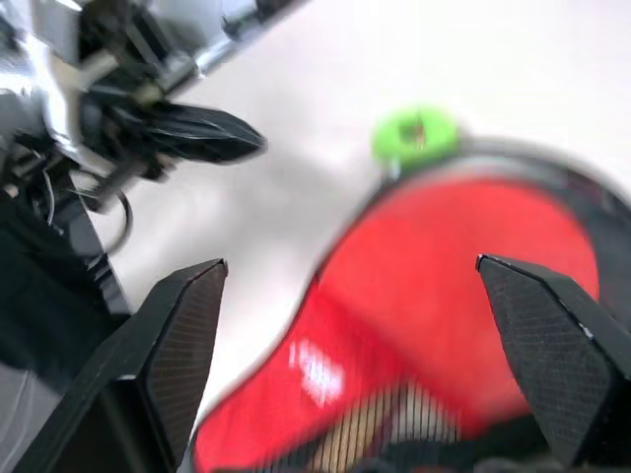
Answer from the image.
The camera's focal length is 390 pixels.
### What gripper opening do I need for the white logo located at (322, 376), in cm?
1.9 centimeters

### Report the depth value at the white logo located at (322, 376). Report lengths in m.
0.204 meters

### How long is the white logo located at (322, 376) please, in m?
0.038 meters

